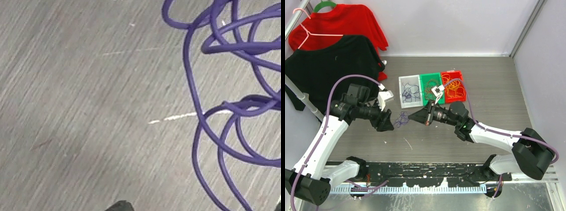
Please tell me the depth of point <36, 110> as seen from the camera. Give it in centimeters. 32.7 cm
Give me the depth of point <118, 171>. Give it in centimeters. 33.1 cm
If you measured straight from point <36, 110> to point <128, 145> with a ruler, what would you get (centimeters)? 6.9 cm
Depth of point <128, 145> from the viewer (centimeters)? 33.3 cm
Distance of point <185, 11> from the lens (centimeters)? 34.4 cm
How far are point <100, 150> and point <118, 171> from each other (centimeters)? 2.1 cm
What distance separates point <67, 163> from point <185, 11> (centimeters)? 14.5 cm
